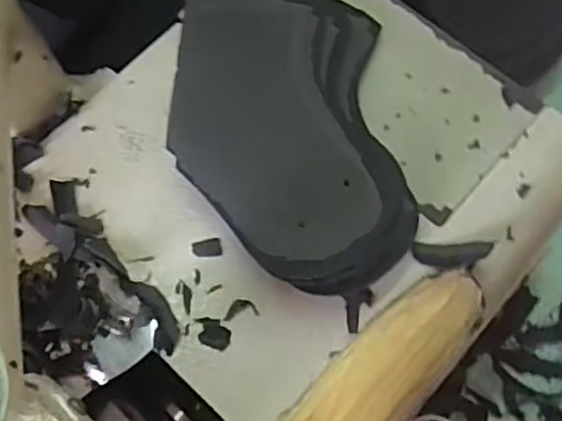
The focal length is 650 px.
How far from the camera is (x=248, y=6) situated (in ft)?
1.006

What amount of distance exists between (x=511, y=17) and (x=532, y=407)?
263 mm

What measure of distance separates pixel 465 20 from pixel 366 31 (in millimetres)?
156

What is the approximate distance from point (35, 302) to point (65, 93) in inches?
4.20

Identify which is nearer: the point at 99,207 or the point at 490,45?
the point at 99,207

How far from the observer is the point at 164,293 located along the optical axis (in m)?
0.295

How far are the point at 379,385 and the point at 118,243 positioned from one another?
0.136 m

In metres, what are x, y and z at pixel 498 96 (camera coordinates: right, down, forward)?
(0.111, -0.058, 0.332)

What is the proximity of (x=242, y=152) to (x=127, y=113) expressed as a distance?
0.071 metres

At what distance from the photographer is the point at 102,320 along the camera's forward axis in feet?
0.953

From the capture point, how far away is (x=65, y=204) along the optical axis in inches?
12.12

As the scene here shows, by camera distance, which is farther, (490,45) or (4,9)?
(490,45)

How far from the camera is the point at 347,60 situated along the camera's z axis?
32.2 cm

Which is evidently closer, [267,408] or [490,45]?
[267,408]

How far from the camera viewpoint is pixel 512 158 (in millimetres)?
321

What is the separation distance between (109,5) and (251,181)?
5.73 inches

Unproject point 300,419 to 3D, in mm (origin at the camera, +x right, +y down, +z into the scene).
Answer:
(8, 89, 278)

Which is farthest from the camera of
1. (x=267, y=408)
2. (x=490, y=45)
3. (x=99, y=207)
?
(x=490, y=45)

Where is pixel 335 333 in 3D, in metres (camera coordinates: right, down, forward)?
(0.024, 0.055, 0.290)

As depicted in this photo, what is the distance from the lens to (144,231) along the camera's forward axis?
1.005ft

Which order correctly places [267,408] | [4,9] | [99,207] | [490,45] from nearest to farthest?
[4,9]
[267,408]
[99,207]
[490,45]

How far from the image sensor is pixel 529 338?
1.425 ft

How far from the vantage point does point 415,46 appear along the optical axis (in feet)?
1.108
